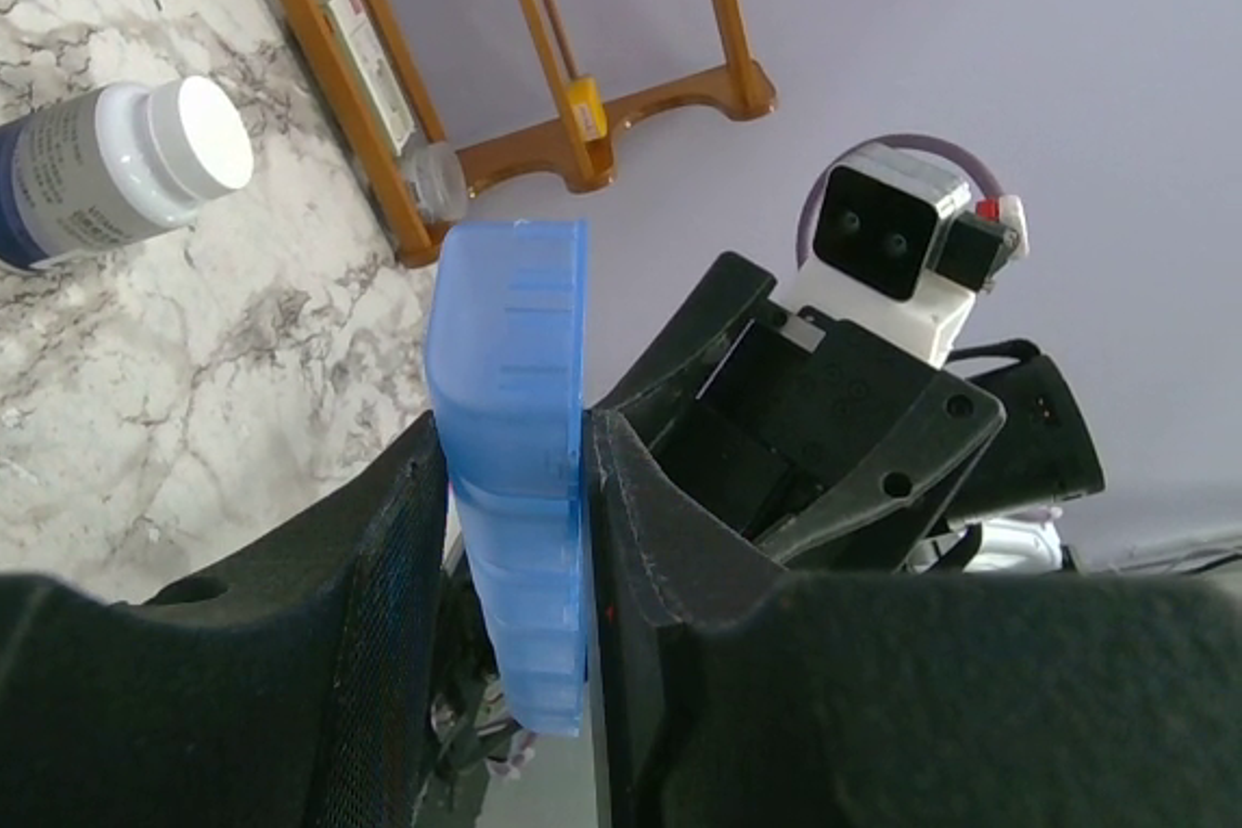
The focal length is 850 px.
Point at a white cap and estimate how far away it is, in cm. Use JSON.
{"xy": [198, 133], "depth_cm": 26.6}
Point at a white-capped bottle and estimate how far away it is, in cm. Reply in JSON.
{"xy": [107, 170], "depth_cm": 26.0}
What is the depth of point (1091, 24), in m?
0.69
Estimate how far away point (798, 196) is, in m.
0.77
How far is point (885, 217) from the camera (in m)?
0.29
